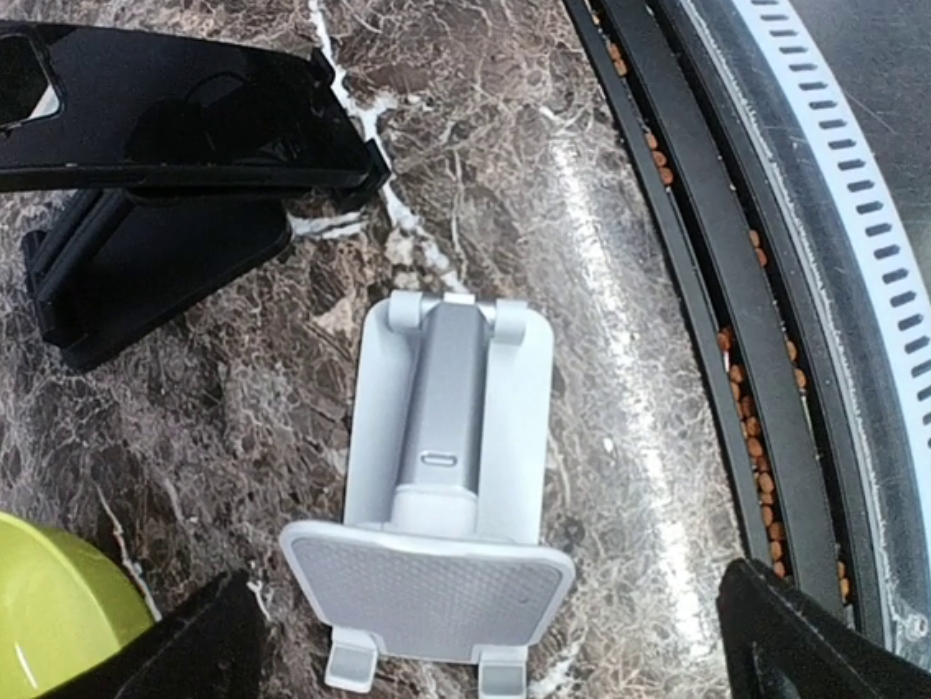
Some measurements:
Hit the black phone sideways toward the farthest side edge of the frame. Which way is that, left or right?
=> Right
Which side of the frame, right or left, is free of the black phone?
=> Right
